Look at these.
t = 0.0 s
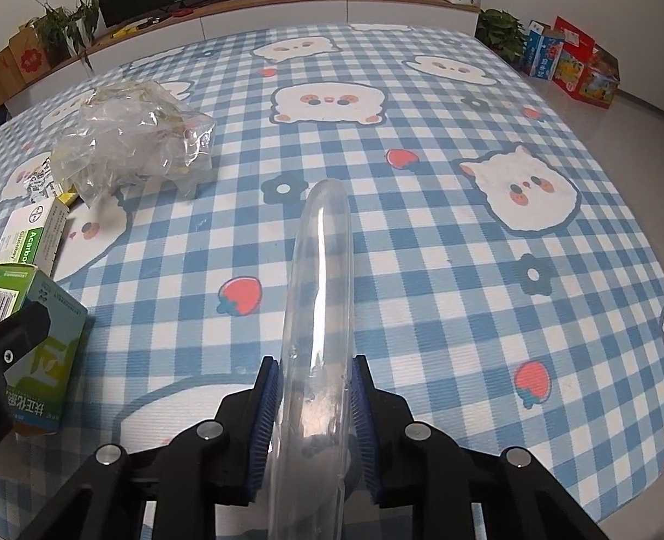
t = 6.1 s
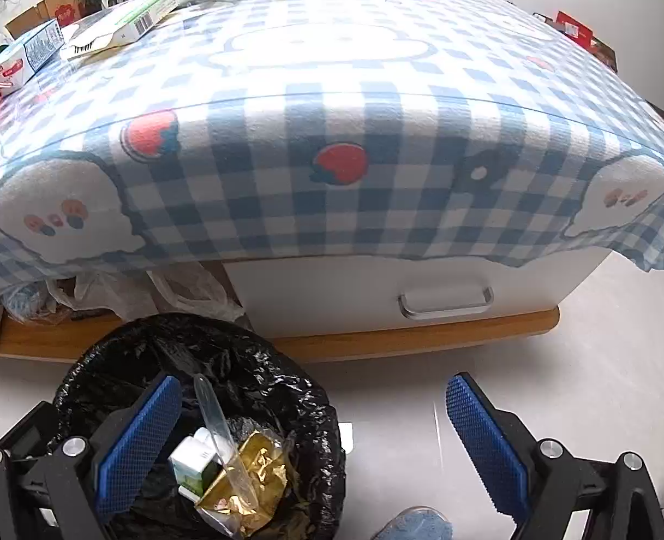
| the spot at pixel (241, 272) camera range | 258mm |
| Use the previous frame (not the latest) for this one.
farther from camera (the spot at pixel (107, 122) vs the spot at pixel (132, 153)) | The spot at pixel (132, 153) |
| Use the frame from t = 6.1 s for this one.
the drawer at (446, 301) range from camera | 321mm |
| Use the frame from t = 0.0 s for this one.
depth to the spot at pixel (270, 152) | 232mm |
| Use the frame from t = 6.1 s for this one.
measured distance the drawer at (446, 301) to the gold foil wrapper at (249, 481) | 331mm |
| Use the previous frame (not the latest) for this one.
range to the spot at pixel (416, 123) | 253mm |
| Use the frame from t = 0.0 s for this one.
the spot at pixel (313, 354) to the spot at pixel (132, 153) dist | 160mm |
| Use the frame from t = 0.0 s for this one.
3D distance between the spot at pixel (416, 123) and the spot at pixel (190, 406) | 256mm |
